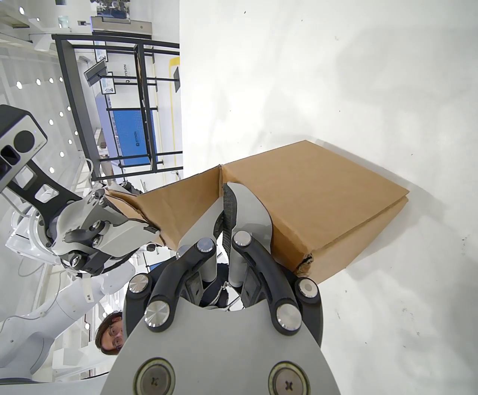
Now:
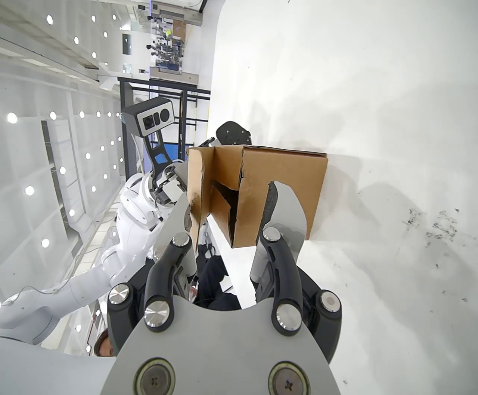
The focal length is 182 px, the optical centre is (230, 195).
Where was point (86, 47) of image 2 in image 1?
[11, 2]
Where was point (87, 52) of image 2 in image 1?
[13, 9]
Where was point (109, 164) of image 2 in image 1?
[63, 139]
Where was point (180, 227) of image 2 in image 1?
moved
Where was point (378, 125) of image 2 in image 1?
out of view
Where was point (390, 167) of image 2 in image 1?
out of view
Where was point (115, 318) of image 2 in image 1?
on the gripper
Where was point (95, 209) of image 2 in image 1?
hidden
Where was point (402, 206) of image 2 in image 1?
out of view
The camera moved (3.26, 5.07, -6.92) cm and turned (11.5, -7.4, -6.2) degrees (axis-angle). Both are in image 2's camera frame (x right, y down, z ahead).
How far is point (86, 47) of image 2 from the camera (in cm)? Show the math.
In image 1: (11, 2)
Lens distortion: too large to triangulate
Depth ≈ 405.2 cm
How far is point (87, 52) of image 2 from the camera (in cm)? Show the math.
In image 1: (13, 9)
Lens distortion: too large to triangulate
Depth ≈ 409.4 cm
